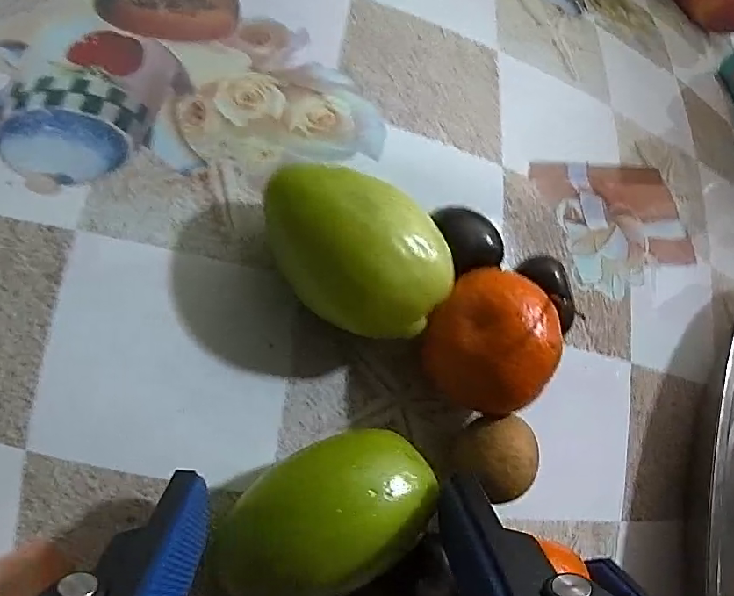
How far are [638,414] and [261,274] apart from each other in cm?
15.2

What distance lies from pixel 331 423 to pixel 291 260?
0.047 metres

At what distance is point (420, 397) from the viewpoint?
15.7 centimetres

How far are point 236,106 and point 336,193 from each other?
0.189 ft

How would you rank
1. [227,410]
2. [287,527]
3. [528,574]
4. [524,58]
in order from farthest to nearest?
[524,58]
[227,410]
[287,527]
[528,574]

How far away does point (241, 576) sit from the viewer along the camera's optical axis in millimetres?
107

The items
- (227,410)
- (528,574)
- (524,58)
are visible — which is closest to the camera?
(528,574)

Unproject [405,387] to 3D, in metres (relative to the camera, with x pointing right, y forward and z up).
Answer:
(0.011, 0.156, -0.026)

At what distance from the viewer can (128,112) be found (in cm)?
14.6

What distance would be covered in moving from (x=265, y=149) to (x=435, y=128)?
6.3cm

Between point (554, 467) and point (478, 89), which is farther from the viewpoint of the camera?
point (478, 89)

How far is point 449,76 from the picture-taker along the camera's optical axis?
0.195m

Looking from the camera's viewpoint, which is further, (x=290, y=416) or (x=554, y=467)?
(x=554, y=467)

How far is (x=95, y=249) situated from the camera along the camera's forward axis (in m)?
0.133

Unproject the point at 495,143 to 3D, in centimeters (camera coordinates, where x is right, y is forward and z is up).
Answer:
(4.9, 19.4, 5.8)

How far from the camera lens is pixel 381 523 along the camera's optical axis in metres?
0.109

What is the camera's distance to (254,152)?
15.8cm

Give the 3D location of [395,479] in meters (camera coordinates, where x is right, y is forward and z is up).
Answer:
(0.007, 0.114, -0.040)

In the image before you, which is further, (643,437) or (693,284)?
(693,284)

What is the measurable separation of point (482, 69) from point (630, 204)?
0.284 feet

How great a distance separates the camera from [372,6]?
192mm

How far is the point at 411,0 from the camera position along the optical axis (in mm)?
200

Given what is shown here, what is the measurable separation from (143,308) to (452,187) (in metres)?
0.108
